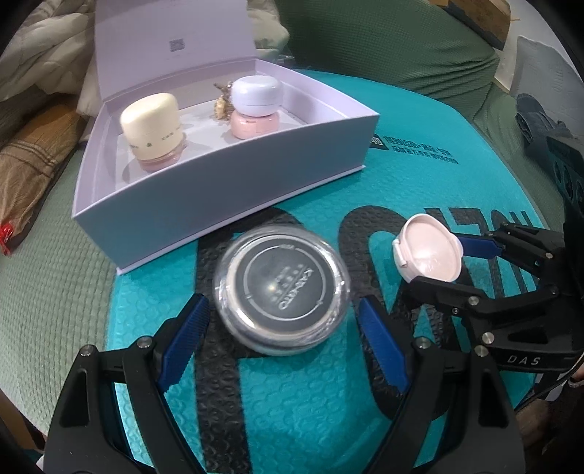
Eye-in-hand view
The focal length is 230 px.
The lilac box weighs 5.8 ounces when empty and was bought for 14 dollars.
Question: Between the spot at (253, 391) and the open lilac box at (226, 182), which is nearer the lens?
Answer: spot at (253, 391)

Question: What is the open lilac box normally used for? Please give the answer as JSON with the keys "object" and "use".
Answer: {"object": "open lilac box", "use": "storing small items"}

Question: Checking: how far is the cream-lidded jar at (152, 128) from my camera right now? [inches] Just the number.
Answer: 5.5

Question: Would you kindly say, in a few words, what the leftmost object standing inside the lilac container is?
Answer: A cream-lidded pink jar

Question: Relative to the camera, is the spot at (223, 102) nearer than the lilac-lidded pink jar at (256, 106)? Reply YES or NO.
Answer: NO

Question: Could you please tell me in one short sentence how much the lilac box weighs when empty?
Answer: The lilac box weighs 5.8 ounces when empty.

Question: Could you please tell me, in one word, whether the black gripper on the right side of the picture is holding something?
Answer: Yes

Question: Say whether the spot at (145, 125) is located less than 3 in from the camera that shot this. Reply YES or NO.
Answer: NO

